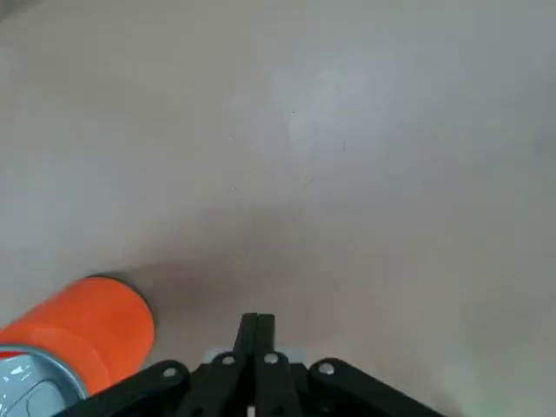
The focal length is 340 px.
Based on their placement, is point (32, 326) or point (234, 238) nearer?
point (32, 326)

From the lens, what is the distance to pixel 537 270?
1.927 ft

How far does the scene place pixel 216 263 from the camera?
1.883ft

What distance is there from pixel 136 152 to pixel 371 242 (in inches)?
16.43

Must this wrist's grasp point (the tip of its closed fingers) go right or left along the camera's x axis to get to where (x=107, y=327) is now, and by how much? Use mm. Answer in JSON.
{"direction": "left", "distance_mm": 231}

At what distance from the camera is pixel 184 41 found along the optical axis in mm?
521

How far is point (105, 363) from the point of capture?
0.43 meters

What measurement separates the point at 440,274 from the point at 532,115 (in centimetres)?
30.4

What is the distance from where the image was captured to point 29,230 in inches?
22.03

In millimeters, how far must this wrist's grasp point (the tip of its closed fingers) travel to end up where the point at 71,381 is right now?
350

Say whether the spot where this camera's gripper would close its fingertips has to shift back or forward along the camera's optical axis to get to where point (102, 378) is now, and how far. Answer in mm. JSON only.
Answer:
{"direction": "forward", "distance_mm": 262}

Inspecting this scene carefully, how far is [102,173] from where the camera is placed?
0.55 m

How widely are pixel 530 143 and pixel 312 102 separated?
1.215ft

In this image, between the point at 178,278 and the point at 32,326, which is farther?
the point at 178,278

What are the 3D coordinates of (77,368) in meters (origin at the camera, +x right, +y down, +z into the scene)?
(-0.236, 0.186, 0.391)

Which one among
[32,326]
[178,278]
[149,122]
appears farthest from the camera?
[178,278]

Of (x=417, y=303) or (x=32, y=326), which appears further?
(x=417, y=303)

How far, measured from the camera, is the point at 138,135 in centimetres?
54.0

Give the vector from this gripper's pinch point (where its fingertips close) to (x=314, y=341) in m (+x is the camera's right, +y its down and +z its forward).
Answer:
(0.072, 0.181, 0.442)

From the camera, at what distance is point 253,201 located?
1.838 ft

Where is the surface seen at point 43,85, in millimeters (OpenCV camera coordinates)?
(-372, -196, 526)

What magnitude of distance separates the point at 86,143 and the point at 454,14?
620mm

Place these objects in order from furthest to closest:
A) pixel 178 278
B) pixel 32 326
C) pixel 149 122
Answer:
pixel 178 278
pixel 149 122
pixel 32 326

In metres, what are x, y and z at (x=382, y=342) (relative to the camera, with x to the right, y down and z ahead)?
(0.186, 0.239, 0.601)

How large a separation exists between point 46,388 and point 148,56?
47.1 cm

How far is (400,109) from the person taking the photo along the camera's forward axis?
0.54 metres

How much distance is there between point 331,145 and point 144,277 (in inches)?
15.21
